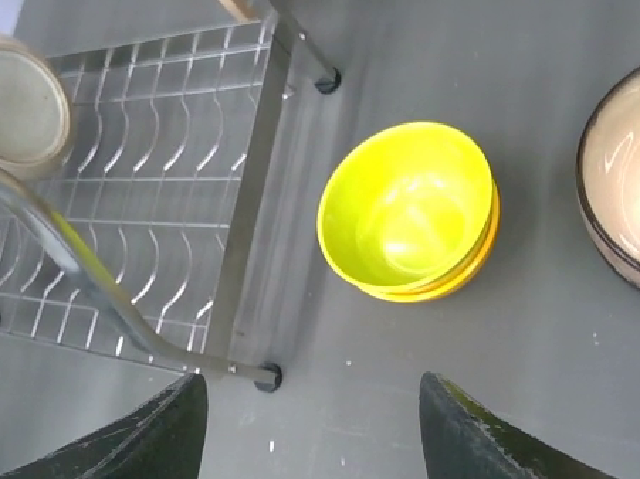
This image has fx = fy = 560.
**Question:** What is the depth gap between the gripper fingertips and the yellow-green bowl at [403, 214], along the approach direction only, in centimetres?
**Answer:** 22.2 centimetres.

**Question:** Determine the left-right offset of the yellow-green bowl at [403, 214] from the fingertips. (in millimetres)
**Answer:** 59 millimetres right.

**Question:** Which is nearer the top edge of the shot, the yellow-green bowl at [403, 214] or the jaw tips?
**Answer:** The yellow-green bowl at [403, 214].

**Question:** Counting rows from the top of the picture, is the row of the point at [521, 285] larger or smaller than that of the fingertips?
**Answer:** Smaller.

